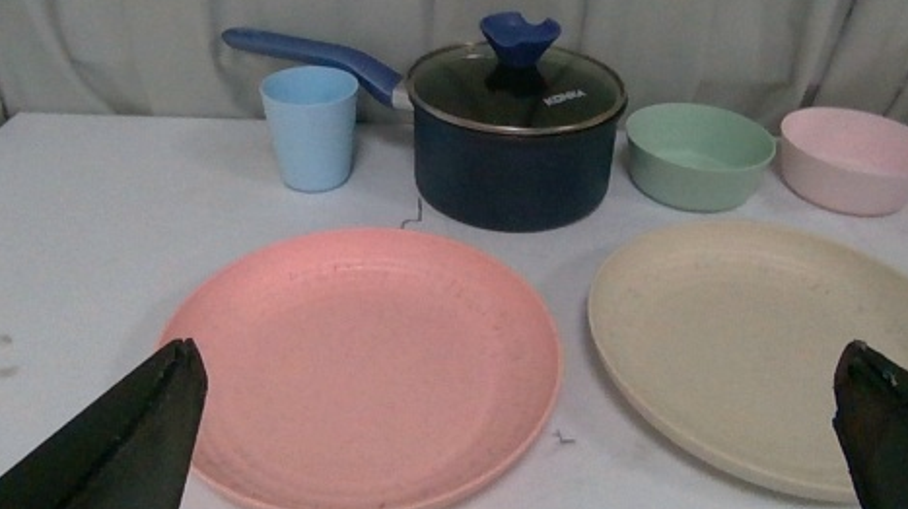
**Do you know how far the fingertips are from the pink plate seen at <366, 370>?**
36.5 cm

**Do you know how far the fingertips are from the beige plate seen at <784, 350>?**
42.7 cm

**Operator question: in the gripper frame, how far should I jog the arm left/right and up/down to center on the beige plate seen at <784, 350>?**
20.5 cm to the right, then 25.2 cm down

